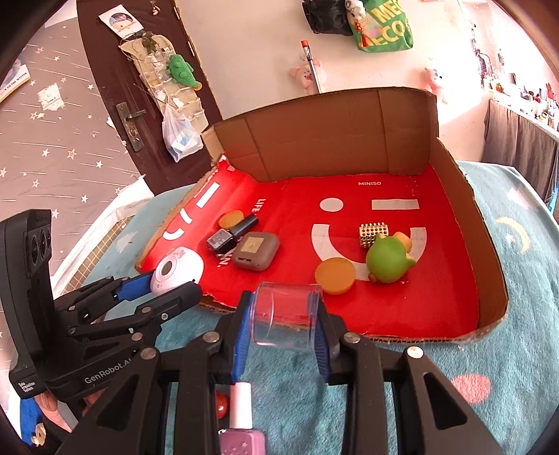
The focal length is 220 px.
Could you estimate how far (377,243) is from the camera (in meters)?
0.178

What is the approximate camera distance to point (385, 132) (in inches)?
9.77

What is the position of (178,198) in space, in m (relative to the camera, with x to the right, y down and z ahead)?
(-0.265, -0.117, 0.504)

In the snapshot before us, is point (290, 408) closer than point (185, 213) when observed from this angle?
Yes

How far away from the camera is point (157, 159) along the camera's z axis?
33.69 inches

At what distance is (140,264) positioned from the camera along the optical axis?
22.6 cm

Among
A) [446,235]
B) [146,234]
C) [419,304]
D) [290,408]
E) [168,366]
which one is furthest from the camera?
[146,234]

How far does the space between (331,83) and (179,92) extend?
0.864 m

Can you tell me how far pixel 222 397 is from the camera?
0.451 ft

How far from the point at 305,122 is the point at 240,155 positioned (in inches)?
5.45

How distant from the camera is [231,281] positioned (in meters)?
0.241

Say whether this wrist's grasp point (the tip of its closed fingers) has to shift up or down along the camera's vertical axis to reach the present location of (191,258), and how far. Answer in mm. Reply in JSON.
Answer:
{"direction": "up", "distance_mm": 25}

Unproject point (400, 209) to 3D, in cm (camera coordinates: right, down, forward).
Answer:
(15.5, -4.4, 24.1)

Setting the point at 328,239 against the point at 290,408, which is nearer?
the point at 290,408

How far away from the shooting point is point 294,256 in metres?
0.239

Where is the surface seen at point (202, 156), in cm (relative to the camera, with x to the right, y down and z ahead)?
(-46.9, -52.2, 115.8)

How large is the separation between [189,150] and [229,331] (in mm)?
1083

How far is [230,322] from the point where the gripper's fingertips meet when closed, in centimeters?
4.7

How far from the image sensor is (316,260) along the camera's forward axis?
22.5 centimetres

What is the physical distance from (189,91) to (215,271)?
3.960 feet

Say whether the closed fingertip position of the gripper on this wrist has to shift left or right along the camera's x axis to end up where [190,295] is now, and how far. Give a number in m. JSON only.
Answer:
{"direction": "left", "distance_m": 0.067}

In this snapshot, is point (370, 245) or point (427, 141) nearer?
point (370, 245)

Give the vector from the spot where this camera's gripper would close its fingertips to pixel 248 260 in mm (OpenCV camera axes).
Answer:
(-35, -18, 101)

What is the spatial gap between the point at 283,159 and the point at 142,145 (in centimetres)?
82.5

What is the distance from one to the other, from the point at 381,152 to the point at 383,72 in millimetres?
1078

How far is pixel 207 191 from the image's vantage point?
33.9 centimetres

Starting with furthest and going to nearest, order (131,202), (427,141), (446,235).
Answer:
(131,202) > (427,141) > (446,235)
